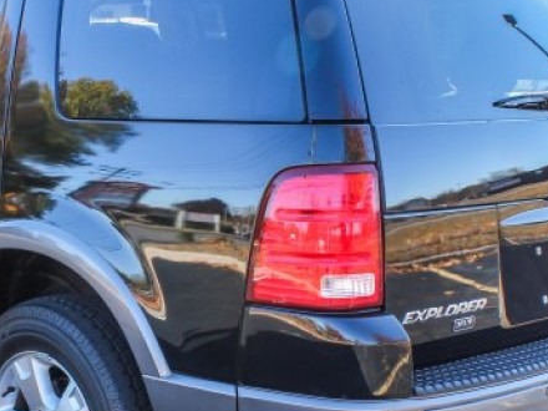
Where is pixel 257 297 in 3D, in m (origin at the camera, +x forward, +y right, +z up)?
(3.03, -0.04, -0.24)

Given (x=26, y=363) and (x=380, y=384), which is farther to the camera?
(x=26, y=363)

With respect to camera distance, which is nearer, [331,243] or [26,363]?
[331,243]

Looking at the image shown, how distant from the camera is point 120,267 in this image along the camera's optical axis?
10.8 ft

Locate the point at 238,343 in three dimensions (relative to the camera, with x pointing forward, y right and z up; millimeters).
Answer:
(3062, -95, -369)

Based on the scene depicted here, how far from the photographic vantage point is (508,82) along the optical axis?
3505 mm

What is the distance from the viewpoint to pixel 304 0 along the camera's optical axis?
309 cm

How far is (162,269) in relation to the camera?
3.19 m

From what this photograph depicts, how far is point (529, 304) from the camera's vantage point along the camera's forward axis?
3.46 m

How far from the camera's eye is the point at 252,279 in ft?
9.95

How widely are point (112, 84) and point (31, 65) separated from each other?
0.38 m

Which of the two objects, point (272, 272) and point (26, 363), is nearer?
point (272, 272)

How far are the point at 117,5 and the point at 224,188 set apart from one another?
830 mm

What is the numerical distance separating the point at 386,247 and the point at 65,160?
1.08 meters

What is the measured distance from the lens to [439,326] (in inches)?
124

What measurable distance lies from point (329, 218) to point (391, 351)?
38 cm

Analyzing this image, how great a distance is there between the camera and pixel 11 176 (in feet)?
11.8

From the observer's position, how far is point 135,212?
10.7ft

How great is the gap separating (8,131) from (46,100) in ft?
0.59

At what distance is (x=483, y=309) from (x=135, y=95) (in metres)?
1.18

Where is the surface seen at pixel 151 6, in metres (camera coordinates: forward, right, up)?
(3.46, -0.37, 0.60)
